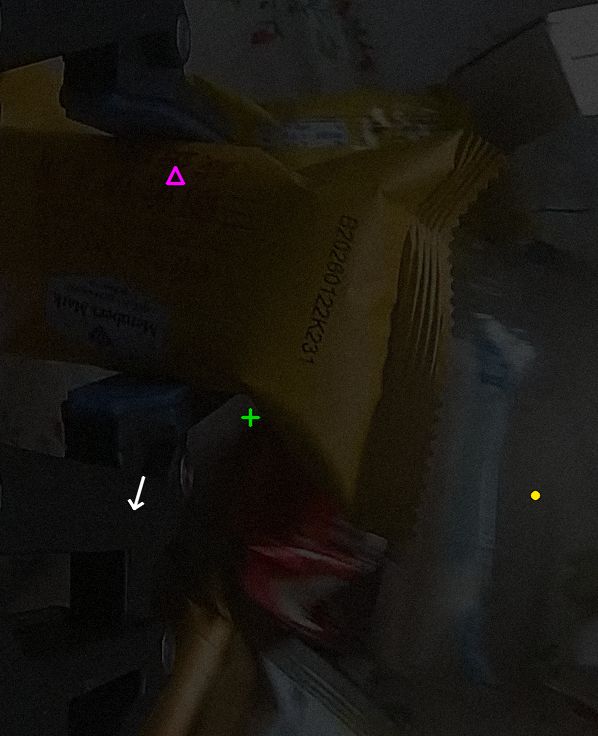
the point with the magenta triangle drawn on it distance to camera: 12.0 centimeters
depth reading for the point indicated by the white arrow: 9.6 centimeters
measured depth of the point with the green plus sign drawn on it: 19.2 centimeters
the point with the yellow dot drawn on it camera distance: 22.7 centimeters
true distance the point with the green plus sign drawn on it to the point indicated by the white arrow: 9.6 centimeters
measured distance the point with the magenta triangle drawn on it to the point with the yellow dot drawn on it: 15.2 centimeters
